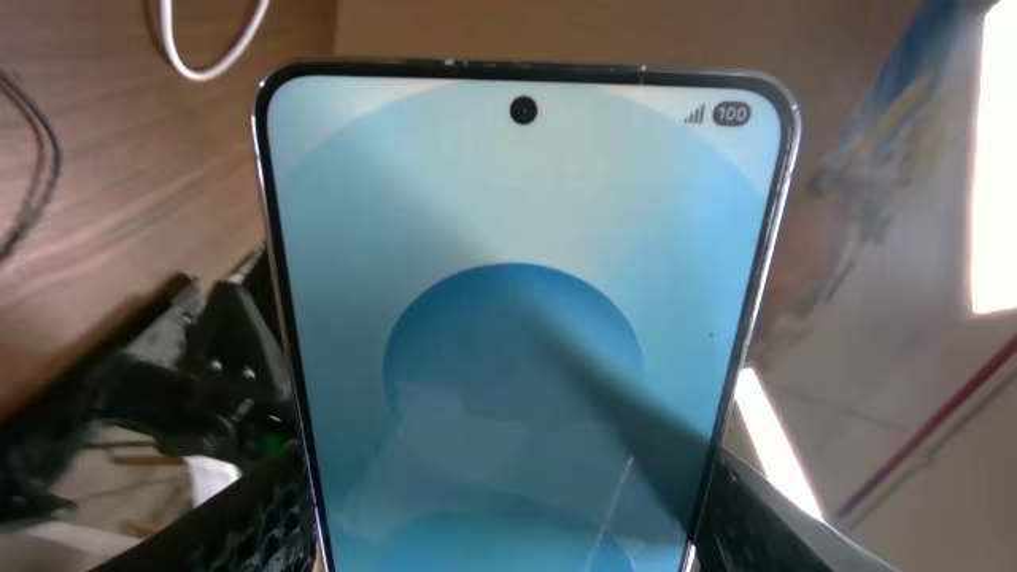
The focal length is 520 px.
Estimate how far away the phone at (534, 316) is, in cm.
7.8
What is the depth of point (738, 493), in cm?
7.5
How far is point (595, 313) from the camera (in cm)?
7.7
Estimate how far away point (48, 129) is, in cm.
35.6
